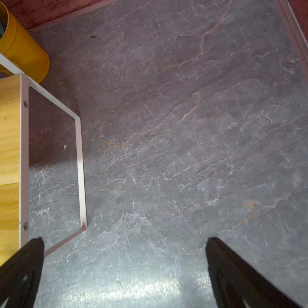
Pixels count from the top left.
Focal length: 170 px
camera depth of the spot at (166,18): 36.4 cm.
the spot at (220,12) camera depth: 36.4 cm.
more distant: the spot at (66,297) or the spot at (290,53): The spot at (290,53).
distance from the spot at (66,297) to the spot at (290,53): 56.6 cm.
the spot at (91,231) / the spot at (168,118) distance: 24.2 cm.
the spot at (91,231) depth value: 30.6 cm.
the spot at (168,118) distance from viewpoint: 33.5 cm.
